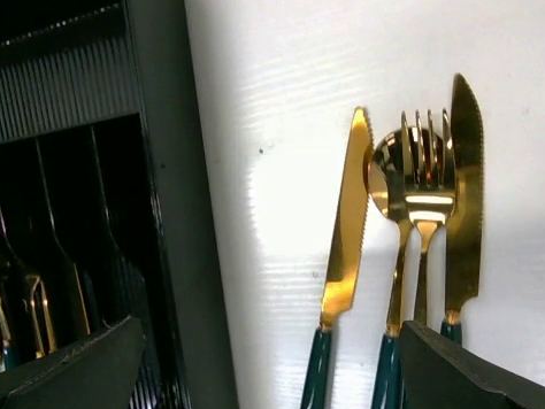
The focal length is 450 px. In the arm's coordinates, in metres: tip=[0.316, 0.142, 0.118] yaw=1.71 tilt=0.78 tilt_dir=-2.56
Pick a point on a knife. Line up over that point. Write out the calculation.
Knife: pixel (336, 275)
Where the gripper would land: (350, 275)
Offset right in the picture: about -0.007 m
Offset up in the picture: about 0.000 m
Picture right, in the arm's axes = (cos(yaw), sin(yaw)) = (cos(1.71), sin(1.71)) = (-0.139, 0.990)
Picture up, in the arm's axes = (-sin(yaw), cos(yaw)) = (-0.990, -0.139)
Move = offset right * picture right + offset up * picture up = -0.007 * (-0.139, 0.990) + 0.000 * (-0.990, -0.139) = (0.001, -0.007) m
Goal = tip + move = (0.316, 0.142) + (0.001, -0.007) = (0.317, 0.135) m
Distance to move = sqrt(0.001^2 + (-0.007)^2) = 0.007 m
Lined up to begin with (within 0.02 m)? 0.007 < 0.02, so yes
